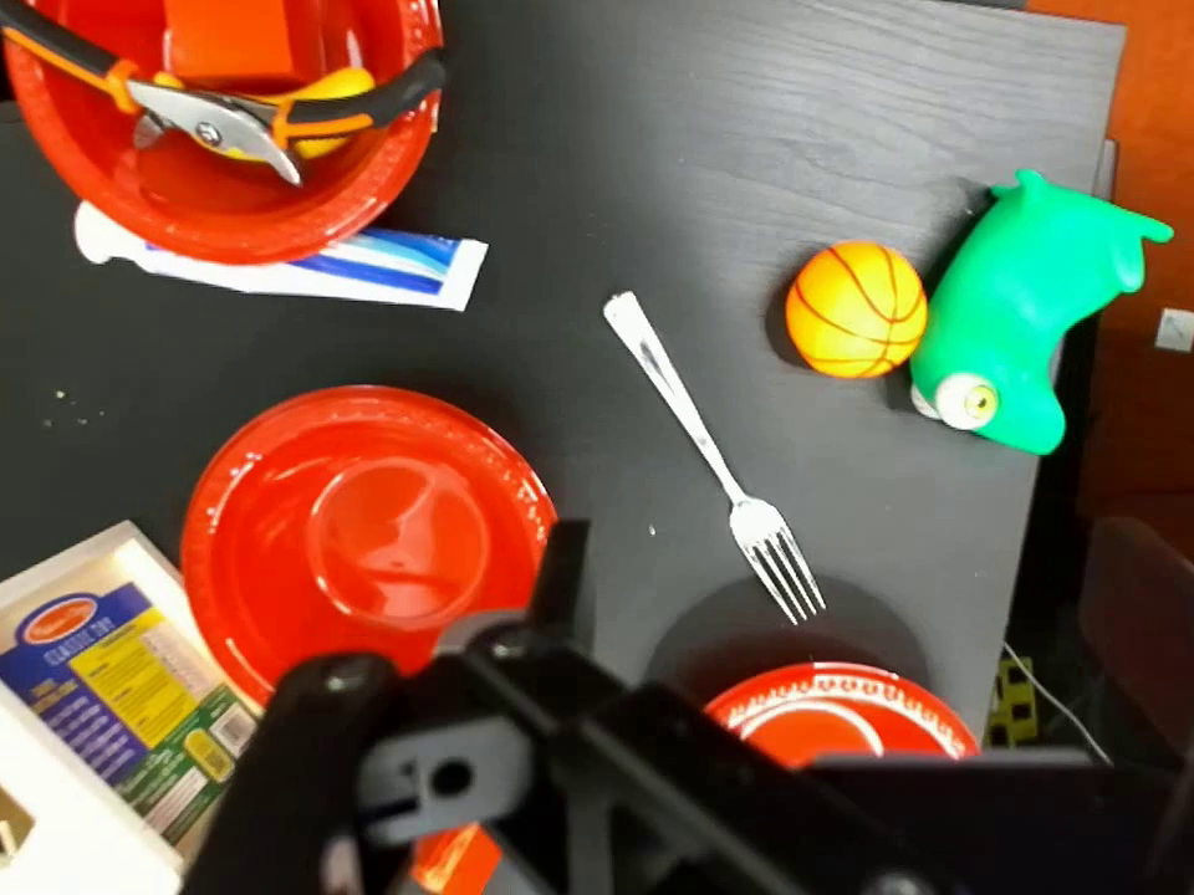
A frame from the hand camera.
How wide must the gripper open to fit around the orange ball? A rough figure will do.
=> ~6 cm
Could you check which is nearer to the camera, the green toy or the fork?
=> The green toy
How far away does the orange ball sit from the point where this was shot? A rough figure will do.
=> ~40 cm
